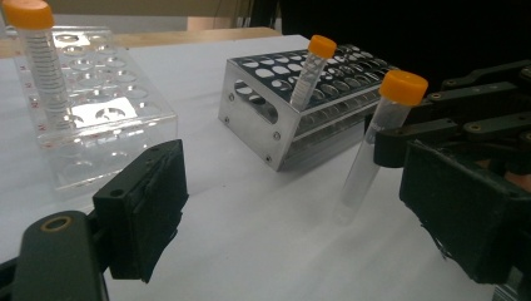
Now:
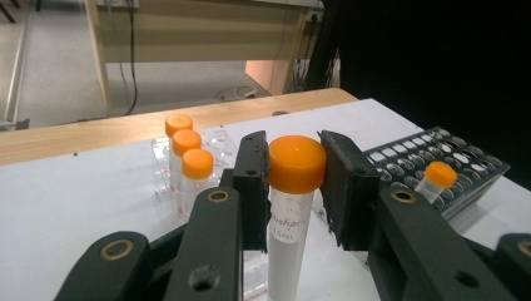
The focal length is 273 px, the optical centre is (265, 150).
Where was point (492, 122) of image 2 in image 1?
[415, 67]
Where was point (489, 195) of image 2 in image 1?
hidden
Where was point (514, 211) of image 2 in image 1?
hidden
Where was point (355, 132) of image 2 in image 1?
hidden
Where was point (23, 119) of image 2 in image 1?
out of view
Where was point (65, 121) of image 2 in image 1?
out of view
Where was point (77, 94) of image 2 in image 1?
out of view
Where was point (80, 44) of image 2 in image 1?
out of view
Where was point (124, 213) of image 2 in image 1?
out of view
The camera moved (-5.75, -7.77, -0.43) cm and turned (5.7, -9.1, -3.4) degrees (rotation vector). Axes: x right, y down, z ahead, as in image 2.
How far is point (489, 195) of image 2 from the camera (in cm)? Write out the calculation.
Same point in image 1: hidden, so can't triangulate
Estimated depth: about 41.9 cm
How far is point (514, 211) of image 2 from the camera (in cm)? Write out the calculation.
Same point in image 1: hidden, so can't triangulate
Estimated depth: about 39.8 cm
